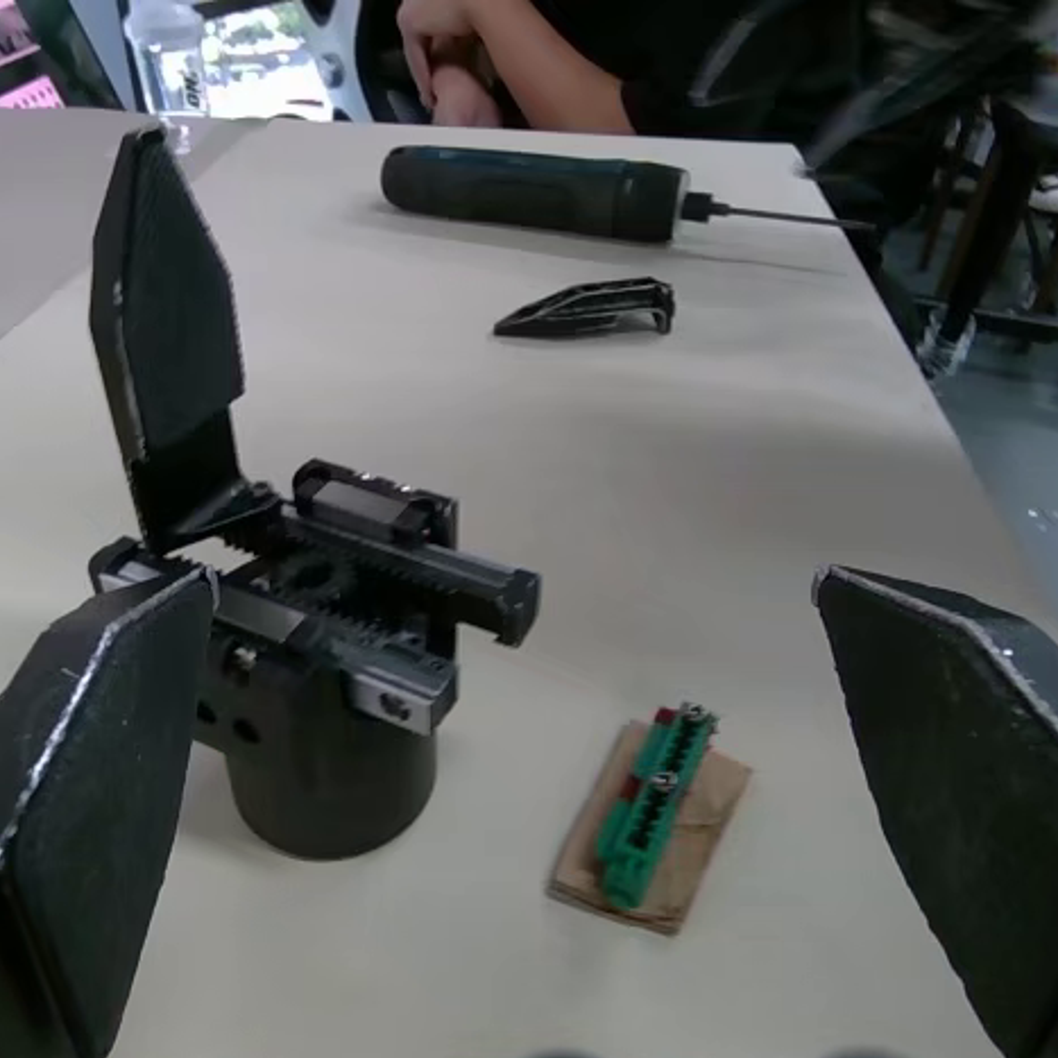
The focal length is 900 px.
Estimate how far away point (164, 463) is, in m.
0.163
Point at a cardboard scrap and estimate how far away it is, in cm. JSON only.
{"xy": [717, 787], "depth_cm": 20.6}
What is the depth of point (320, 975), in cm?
17.1
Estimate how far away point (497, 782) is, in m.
0.210
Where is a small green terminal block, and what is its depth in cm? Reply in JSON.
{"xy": [633, 839], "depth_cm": 18.4}
